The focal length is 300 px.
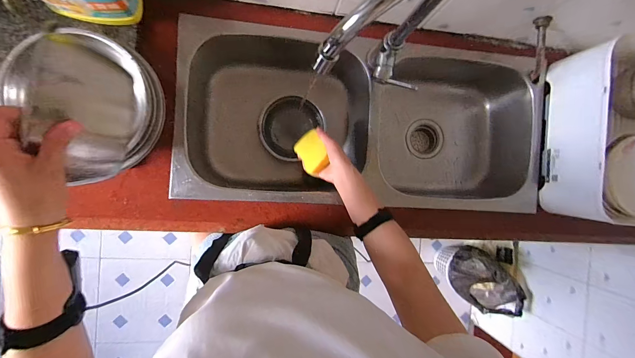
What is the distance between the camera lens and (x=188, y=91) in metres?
0.595

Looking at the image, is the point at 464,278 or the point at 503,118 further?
the point at 464,278

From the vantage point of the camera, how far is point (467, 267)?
1261 mm

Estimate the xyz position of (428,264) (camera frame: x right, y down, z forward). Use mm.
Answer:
(574, 444, 1539)

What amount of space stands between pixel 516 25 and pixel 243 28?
566mm

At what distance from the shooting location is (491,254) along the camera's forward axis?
1366 millimetres

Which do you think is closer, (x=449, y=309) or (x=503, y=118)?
(x=449, y=309)

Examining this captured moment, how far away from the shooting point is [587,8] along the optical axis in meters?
0.614

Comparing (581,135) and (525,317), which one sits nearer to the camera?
(581,135)

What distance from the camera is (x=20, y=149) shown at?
0.275 meters

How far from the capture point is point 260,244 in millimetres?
483

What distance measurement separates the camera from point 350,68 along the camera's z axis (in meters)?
0.737

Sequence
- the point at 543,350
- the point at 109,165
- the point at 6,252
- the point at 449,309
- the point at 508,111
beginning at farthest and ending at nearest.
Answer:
the point at 543,350 > the point at 508,111 > the point at 449,309 > the point at 109,165 > the point at 6,252

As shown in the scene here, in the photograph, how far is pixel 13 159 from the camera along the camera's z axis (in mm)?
264

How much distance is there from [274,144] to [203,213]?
0.260m

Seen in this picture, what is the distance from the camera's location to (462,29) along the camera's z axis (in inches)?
25.71

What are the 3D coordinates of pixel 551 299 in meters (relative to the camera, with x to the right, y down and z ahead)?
(0.890, 0.459, 1.128)

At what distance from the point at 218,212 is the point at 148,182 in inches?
5.83

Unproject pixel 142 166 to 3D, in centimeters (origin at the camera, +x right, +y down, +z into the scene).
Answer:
(-34.8, -2.6, 59.2)

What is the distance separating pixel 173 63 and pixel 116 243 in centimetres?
103.7

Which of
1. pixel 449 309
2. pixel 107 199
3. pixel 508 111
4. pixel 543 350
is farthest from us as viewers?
pixel 543 350

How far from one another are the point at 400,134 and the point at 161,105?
0.594 meters

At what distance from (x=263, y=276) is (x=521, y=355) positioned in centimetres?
144.9
